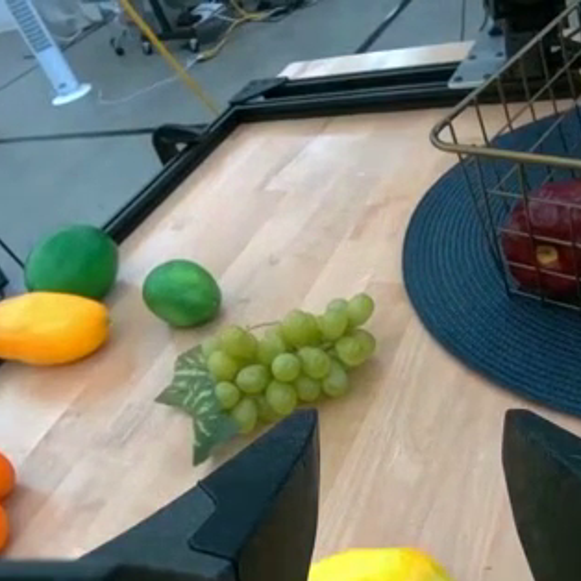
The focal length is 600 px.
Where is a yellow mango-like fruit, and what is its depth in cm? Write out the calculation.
Pixel: (43, 330)
Endpoints: (37, 293), (37, 363)
Size in the image = 363 - 293 = 70 px
Real size ≈ 5.6 cm
Depth = focal length · real size / size in the image = 600 · 5.6 / 70 = 48.0 cm
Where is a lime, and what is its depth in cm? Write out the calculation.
Pixel: (184, 295)
Endpoints: (155, 267), (208, 320)
Size in the image = √((208 - 155)² + (320 - 267)²) = 75 px
Real size ≈ 5.8 cm
Depth = focal length · real size / size in the image = 600 · 5.8 / 75 = 46.4 cm
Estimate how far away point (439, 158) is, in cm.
56.5
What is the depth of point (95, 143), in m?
3.40
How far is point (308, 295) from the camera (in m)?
0.47
